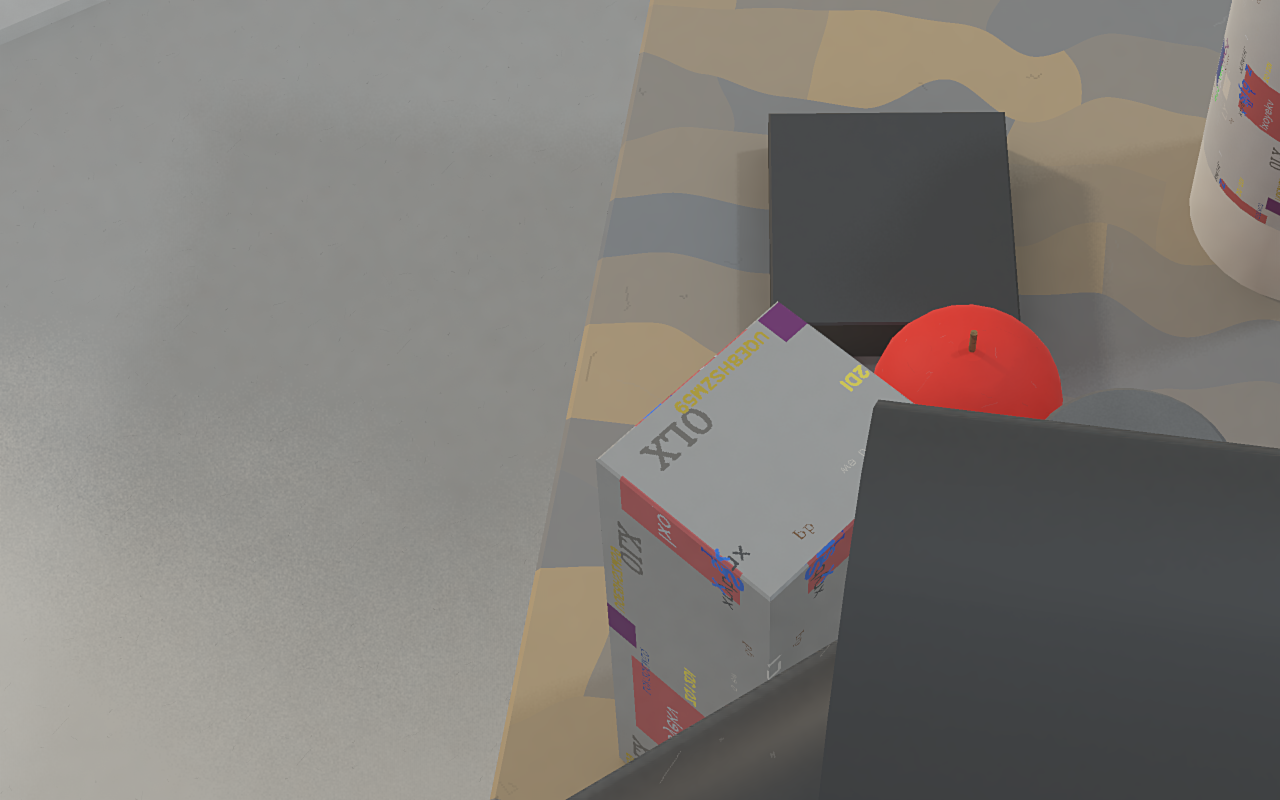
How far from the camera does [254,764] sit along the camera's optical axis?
1.758 meters

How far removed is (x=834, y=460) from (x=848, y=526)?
0.87 inches

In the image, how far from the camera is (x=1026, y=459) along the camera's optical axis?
1.422ft

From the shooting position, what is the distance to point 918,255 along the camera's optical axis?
1042 millimetres

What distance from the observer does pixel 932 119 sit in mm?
1078

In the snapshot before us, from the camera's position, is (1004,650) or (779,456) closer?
(1004,650)

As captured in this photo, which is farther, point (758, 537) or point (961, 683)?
point (758, 537)

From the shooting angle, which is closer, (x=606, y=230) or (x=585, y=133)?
(x=606, y=230)

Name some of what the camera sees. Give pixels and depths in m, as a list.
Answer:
- box (888,220): 1.052 m

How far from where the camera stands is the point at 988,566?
41.8cm

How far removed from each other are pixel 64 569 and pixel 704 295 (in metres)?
0.892

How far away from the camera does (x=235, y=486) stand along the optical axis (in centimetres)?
187.4

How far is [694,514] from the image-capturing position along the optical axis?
2.575 feet

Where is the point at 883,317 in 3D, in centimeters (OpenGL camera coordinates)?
(9.0, 3.0, -102.7)

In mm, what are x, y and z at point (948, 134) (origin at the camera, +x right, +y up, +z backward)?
(119, 102, -1074)

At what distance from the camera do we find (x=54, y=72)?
2.083 m

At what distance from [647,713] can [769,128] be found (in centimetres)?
27.5

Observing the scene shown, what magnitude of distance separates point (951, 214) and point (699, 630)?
0.286 meters
